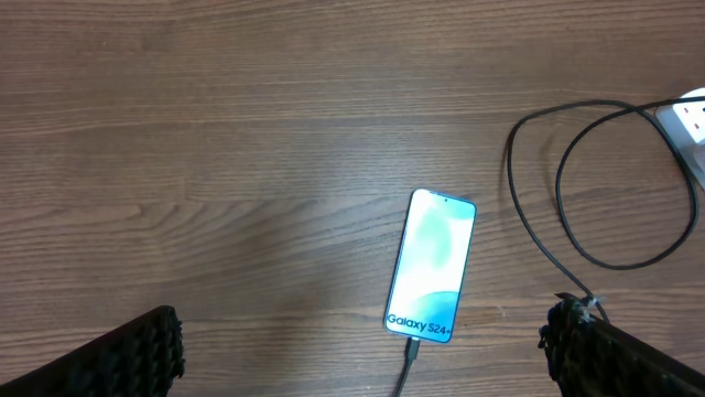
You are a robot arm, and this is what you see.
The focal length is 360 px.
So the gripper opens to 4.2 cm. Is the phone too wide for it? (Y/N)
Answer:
Y
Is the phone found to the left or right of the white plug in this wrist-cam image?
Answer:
Left
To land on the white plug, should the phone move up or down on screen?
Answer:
Up
